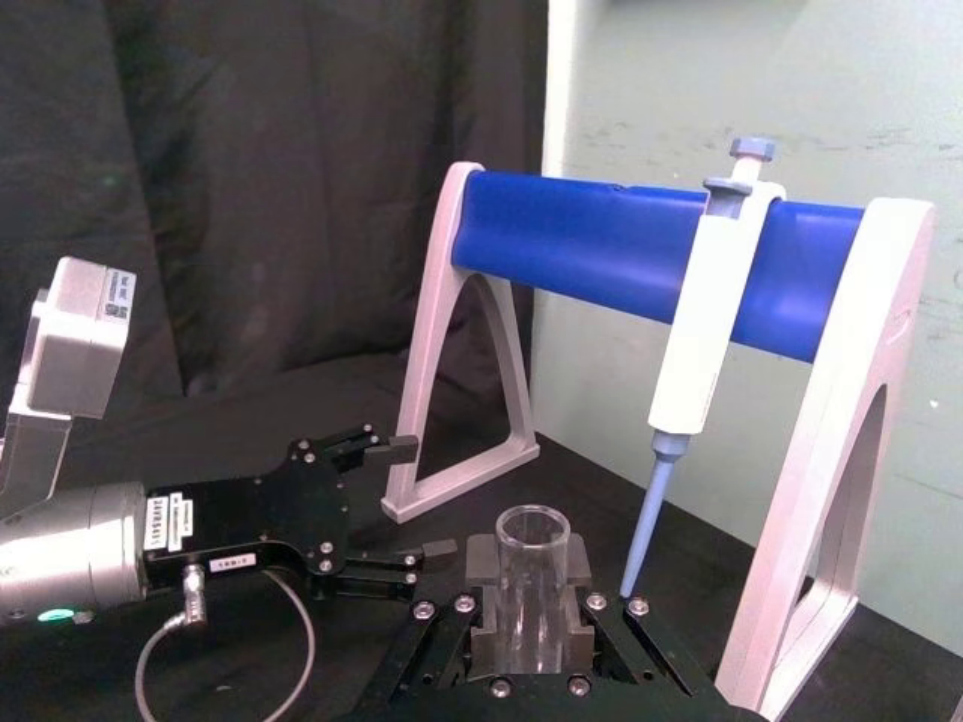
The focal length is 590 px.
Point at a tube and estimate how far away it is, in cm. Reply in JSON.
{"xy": [533, 533], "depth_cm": 14.8}
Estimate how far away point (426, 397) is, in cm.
48.4
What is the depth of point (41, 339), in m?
0.18
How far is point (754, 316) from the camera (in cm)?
28.3
